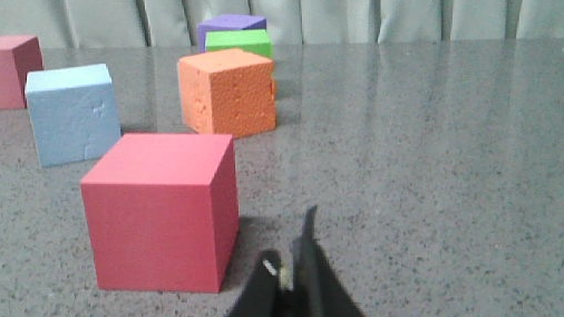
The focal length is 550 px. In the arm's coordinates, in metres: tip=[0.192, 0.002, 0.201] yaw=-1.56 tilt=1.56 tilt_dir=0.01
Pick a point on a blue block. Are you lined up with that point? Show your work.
Blue block: pixel (73, 99)
Spot straight below the gripper: below the picture
Gap right in the picture ≈ -0.163 m
Gap up in the picture ≈ 0.292 m
Picture right, in the arm's axes = (cos(yaw), sin(yaw)) = (cos(-1.56), sin(-1.56)) = (0.011, -1.000)
Picture up, in the arm's axes = (-sin(yaw), cos(yaw)) = (1.000, 0.011)
Move = gap right × picture right + gap up × picture up = -0.163 × (0.011, -1.000) + 0.292 × (1.000, 0.011) = (0.290, 0.166) m
New position = tip + move = (0.192, 0.002) + (0.290, 0.166) = (0.482, 0.168) m
Length of the move = √(0.290² + 0.166²) = 0.334 m
Lined up (within 0.02 m)? 0.334 ≥ 0.02, so no
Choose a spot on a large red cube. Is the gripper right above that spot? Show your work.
Large red cube: pixel (158, 194)
Spot straight below the gripper: below the picture
Gap right in the picture ≈ -0.064 m
Gap up in the picture ≈ 0.130 m
Picture right, in the arm's axes = (cos(yaw), sin(yaw)) = (cos(-1.56), sin(-1.56)) = (0.011, -1.000)
Picture up, in the arm's axes = (-sin(yaw), cos(yaw)) = (1.000, 0.011)
Move = gap right × picture right + gap up × picture up = -0.064 × (0.011, -1.000) + 0.130 × (1.000, 0.011) = (0.129, 0.065) m
New position = tip + move = (0.192, 0.002) + (0.129, 0.065) = (0.321, 0.067) m
Length of the move = √(0.129² + 0.065²) = 0.144 m
Lined up (within 0.02 m)? 0.144 ≥ 0.02, so no
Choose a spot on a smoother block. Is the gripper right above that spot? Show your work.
Smoother block: pixel (225, 85)
Spot straight below the gripper: below the picture
Gap right in the picture ≈ -0.053 m
Gap up in the picture ≈ 0.322 m
Picture right, in the arm's axes = (cos(yaw), sin(yaw)) = (cos(-1.56), sin(-1.56)) = (0.011, -1.000)
Picture up, in the arm's axes = (-sin(yaw), cos(yaw)) = (1.000, 0.011)
Move = gap right × picture right + gap up × picture up = -0.053 × (0.011, -1.000) + 0.322 × (1.000, 0.011) = (0.321, 0.057) m
New position = tip + move = (0.192, 0.002) + (0.321, 0.057) = (0.513, 0.059) m
Length of the move = √(0.321² + 0.057²) = 0.326 m
Lined up (within 0.02 m)? 0.326 ≥ 0.02, so no
